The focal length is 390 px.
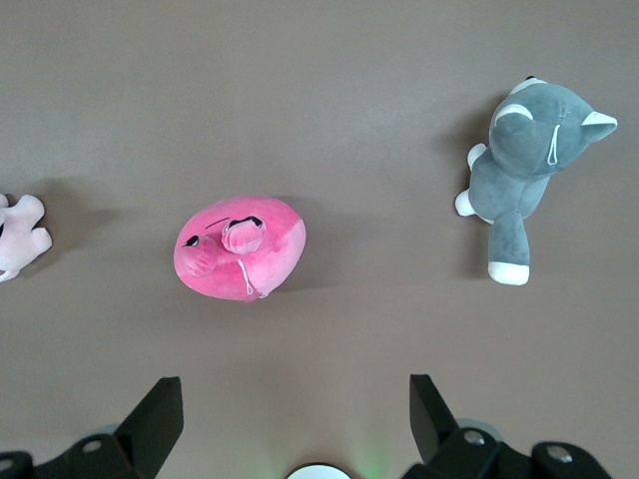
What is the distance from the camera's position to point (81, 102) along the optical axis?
1.961ft

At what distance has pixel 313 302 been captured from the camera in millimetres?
650

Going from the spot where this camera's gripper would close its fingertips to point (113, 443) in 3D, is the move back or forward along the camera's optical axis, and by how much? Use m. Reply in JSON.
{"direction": "back", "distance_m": 0.058}

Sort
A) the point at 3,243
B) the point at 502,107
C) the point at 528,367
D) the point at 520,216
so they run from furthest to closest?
the point at 528,367
the point at 3,243
the point at 520,216
the point at 502,107

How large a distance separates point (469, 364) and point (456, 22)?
54.7cm

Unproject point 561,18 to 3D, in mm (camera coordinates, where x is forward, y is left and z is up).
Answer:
(558, -349, 325)

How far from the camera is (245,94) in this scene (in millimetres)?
589

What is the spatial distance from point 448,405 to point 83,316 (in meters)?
0.66

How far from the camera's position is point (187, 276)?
497 mm

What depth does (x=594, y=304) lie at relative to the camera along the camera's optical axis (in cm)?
63.7

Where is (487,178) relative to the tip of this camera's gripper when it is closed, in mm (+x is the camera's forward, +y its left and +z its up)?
(370, -241, 147)

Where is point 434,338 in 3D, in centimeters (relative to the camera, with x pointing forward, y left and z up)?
(65.6, -19.2, -16.6)

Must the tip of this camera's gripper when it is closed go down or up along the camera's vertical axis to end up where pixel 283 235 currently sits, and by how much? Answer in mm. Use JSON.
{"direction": "up", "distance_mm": 68}

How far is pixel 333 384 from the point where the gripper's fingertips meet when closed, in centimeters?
54.9

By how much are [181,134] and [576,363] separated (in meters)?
0.76

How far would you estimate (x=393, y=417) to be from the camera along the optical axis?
2.251ft

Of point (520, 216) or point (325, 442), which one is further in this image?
point (325, 442)

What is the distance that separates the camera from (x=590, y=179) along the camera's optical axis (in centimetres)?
59.9

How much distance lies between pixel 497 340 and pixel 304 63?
21.67 inches

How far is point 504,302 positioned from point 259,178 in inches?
17.83

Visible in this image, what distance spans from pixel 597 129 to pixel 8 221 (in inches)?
31.62

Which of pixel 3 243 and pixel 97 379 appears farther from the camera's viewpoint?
pixel 97 379

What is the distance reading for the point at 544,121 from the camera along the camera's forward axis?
44.5 cm

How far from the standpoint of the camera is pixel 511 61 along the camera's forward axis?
0.57 metres

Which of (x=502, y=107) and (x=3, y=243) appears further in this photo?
(x=3, y=243)

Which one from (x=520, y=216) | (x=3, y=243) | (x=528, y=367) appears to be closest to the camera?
(x=520, y=216)

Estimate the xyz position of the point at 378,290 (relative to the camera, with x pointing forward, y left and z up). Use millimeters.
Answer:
(643, -95, -83)
